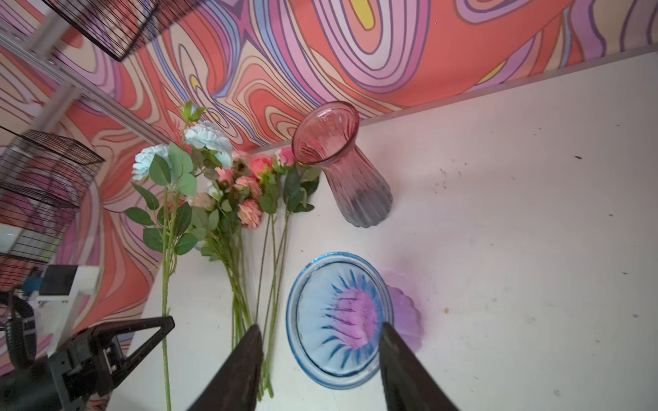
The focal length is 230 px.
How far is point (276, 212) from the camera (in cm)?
56.9
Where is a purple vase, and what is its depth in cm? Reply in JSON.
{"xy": [316, 149], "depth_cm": 33.5}
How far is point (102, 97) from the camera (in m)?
0.67
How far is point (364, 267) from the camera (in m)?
0.20
